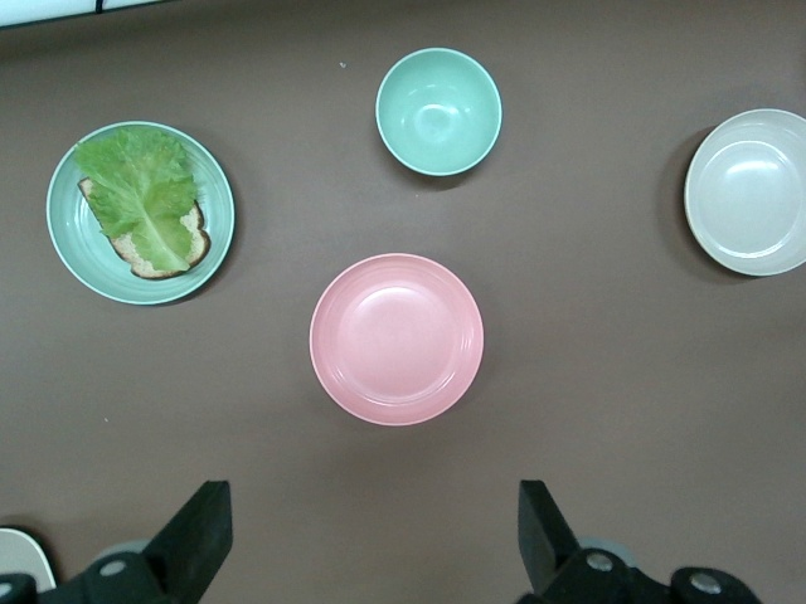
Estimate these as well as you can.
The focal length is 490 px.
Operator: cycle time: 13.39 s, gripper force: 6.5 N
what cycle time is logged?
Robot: The logged cycle time is 13.39 s.
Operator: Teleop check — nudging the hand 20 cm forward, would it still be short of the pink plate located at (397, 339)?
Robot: Yes.
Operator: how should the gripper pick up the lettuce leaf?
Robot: pinch gently, don't crush it
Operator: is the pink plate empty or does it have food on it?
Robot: it's empty
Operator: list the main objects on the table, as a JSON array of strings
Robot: ["green plate", "slice of bread", "lettuce leaf", "green bowl", "pink plate", "white plate"]
